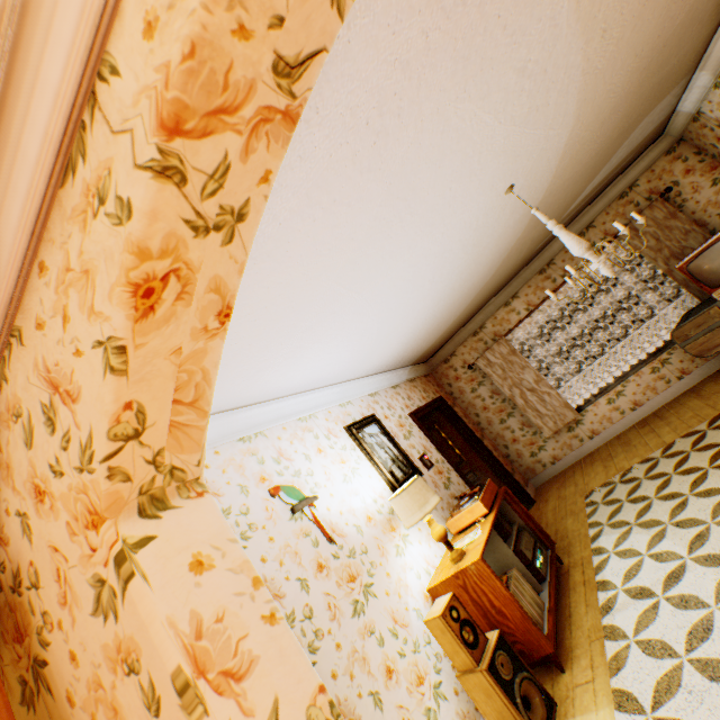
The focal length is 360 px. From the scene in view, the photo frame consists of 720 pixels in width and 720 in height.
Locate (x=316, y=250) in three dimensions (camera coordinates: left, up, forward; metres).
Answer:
(0.26, 0.66, 2.16)

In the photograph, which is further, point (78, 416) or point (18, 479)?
point (18, 479)

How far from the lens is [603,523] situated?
161 inches

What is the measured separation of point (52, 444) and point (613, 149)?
20.0ft

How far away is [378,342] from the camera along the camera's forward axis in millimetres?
4414

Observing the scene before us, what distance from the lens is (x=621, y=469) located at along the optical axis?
497 cm

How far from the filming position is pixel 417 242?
2971mm

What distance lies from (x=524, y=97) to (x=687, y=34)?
8.05 ft

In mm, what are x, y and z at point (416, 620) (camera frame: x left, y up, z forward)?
(-469, -2152, 2975)

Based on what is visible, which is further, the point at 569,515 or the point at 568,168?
the point at 569,515

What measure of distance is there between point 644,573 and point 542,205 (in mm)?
3948

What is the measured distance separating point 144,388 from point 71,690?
985 mm

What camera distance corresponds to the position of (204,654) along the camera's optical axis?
2.78 feet

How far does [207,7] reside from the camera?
615 mm

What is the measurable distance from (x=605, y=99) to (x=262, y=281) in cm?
351

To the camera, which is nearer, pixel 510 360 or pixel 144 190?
pixel 144 190

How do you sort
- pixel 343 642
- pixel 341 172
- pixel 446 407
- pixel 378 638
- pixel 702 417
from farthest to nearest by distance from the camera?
pixel 446 407 > pixel 702 417 > pixel 378 638 > pixel 343 642 > pixel 341 172

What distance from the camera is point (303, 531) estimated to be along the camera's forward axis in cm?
287

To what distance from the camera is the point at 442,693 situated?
266 centimetres

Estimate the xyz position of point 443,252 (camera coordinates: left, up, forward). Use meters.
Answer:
(-0.82, 1.05, 3.52)

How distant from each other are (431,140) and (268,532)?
111 inches

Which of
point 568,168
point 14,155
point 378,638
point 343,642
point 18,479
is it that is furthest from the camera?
point 568,168

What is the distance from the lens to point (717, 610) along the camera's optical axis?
2268 mm
